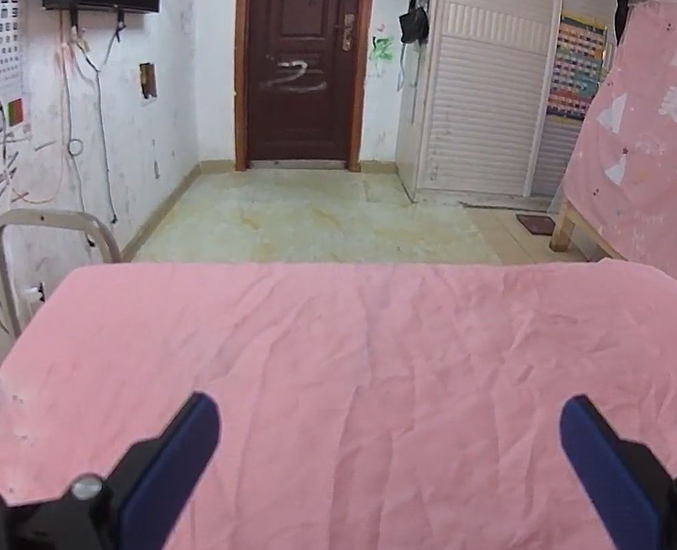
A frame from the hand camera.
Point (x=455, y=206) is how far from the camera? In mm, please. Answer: 2497
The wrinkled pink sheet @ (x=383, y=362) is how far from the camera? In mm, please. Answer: 239
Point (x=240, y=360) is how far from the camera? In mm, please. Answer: 234
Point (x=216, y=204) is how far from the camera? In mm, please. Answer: 2423
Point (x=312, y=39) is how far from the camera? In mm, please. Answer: 2550
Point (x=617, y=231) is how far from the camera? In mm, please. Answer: 1506
